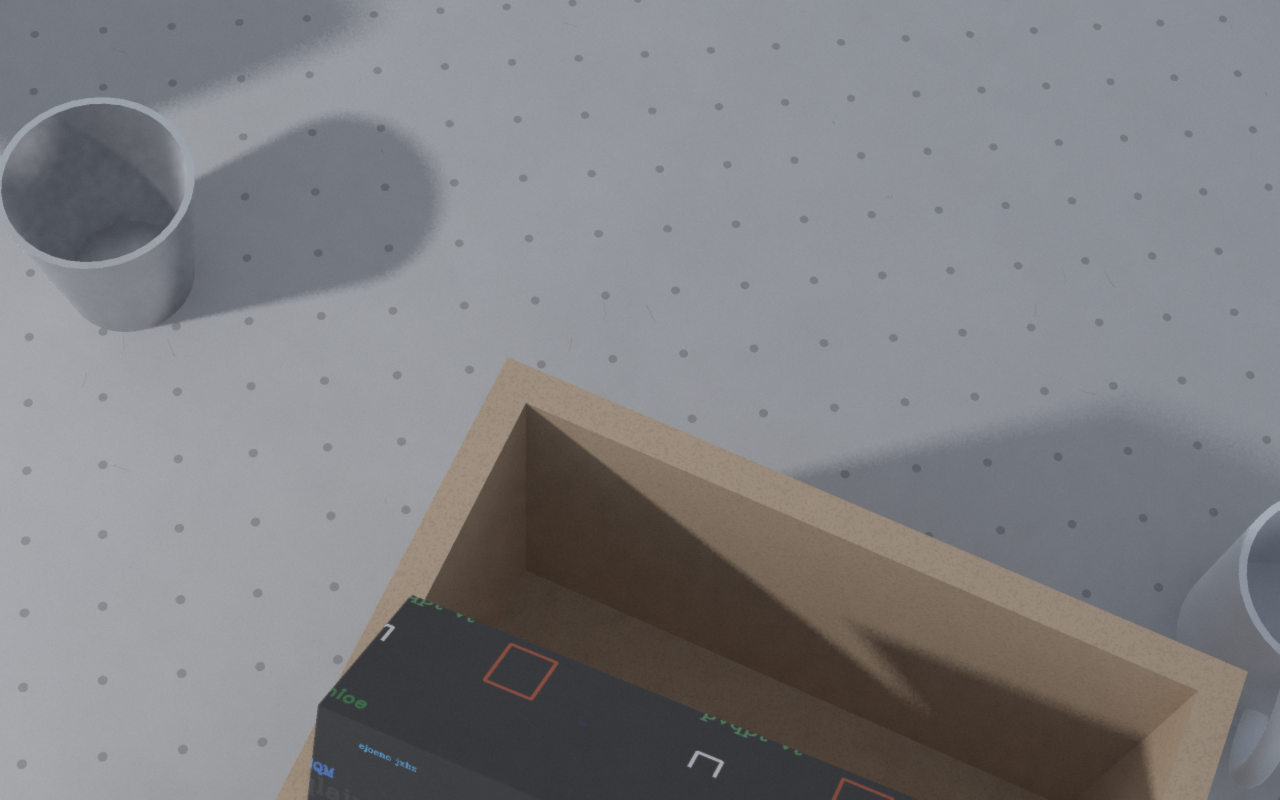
[request] How far are the cup at <104, 209> and point <82, 269> from each other? Answer in a sentence.
[reply] The segment joining the cup at <104, 209> and point <82, 269> has a length of 3.5 inches.
[request] Going by depth from the camera, is the cup at <104, 209> the nearer one relative to point <765, 773>?
[reply] No.
[request] what's the real distance point <1180, 301> to point <895, 615>
Answer in a sentence.
[reply] The distance separating point <1180, 301> and point <895, 615> is roughly 10.9 inches.
[request] Of point <1180, 301> and point <895, 615>, is the latter farther from the camera?
[reply] No.
[request] Using depth, how far is point <763, 668> from point <280, 683>? Answer in a sentence.
[reply] A string stretched from point <763, 668> to point <280, 683> would measure 7.5 inches.
[request] If you stretched a string from point <765, 773> straight to point <732, 625>, how long would it be? Answer in a sentence.
[reply] As the crow flies, point <765, 773> to point <732, 625> is 7.8 inches.
[request] Guess how far point <280, 683> is from the lens. Answer in a sentence.
[reply] Looking through the camera, point <280, 683> is about 31.0 inches away.
